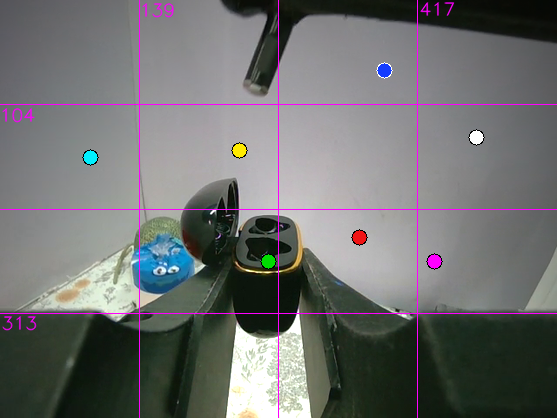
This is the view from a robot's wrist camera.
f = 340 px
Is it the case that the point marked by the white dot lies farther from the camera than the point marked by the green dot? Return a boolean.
true
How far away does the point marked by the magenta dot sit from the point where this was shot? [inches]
26.6
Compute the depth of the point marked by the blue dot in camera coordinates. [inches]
22.8
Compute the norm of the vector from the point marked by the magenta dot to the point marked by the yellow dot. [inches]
18.2
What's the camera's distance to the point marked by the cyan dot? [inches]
28.5
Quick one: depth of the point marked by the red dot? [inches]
28.2
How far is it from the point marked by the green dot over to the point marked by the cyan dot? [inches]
28.9
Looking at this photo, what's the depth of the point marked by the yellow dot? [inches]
29.2
